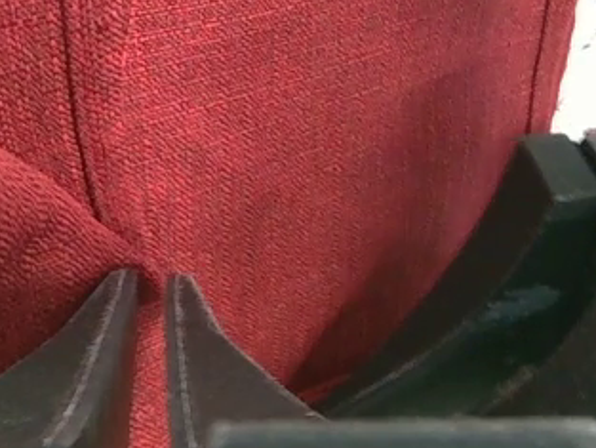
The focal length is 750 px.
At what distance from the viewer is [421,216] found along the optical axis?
8.97 inches

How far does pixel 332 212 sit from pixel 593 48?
0.402 feet

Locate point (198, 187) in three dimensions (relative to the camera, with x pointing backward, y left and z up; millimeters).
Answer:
(-163, 22, 8)

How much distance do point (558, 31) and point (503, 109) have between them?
2.9 centimetres

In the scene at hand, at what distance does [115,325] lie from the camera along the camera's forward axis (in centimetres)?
11.6

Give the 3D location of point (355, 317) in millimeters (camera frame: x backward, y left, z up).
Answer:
(-220, -16, -27)

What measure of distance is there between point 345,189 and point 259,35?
0.05 metres

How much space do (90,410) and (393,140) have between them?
13.9cm

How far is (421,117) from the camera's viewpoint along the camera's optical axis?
21.1 centimetres

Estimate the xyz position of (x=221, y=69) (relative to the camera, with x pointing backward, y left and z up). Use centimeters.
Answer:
(-15.6, 1.6, 3.3)

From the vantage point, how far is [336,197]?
198 mm

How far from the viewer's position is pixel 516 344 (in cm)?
18.9

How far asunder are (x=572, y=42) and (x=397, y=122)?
84mm

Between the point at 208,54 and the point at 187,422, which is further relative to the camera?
the point at 208,54

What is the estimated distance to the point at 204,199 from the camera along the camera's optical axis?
0.540 ft

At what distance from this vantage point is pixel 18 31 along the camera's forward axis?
118mm

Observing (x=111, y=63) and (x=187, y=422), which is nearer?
(x=187, y=422)

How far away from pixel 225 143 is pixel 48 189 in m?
0.05

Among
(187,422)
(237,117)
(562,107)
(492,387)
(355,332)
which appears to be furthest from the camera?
(562,107)

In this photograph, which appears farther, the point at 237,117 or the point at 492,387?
the point at 492,387

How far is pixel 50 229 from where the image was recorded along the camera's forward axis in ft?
0.42

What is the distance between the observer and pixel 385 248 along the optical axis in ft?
0.72

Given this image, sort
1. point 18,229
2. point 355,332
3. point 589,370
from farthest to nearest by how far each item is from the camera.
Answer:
point 355,332 > point 589,370 > point 18,229
